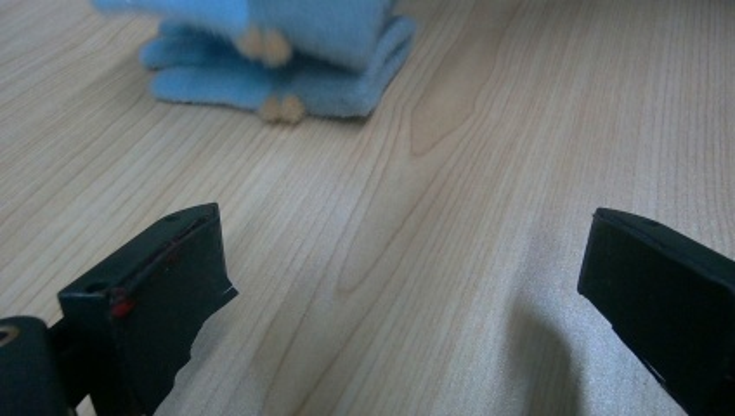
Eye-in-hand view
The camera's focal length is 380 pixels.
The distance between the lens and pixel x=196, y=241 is 7.4 centimeters.
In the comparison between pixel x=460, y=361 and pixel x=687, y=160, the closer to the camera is pixel x=460, y=361.
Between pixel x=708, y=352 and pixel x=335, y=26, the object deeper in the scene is pixel x=335, y=26.
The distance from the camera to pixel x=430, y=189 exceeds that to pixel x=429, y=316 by 2.4 centimeters.
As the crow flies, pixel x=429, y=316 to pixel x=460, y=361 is 1.4 centimeters.
